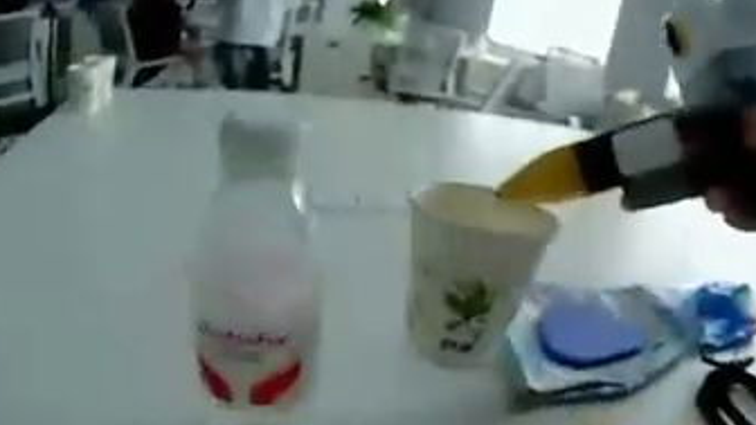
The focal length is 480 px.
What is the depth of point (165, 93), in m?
0.858
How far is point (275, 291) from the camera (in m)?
0.159
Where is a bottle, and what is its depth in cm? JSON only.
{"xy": [257, 270], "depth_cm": 15.6}
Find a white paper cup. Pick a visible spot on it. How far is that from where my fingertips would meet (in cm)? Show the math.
Where the fingertips would meet: pixel (420, 424), depth: about 12.4 cm
White paper cup: pixel (478, 243), depth: about 19.7 cm
Ahead = object depth - fingertip depth = 19.7 - 12.4 = 7.3 cm
Right of the fingertips: about 2.2 cm
Down from the fingertips: about -4.9 cm
Distance = sqrt(ahead^2 + right^2 + down^2) = sqrt(7.3^2 + 2.2^2 + (-4.9)^2) = 9.1 cm
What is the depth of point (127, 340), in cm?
26.7
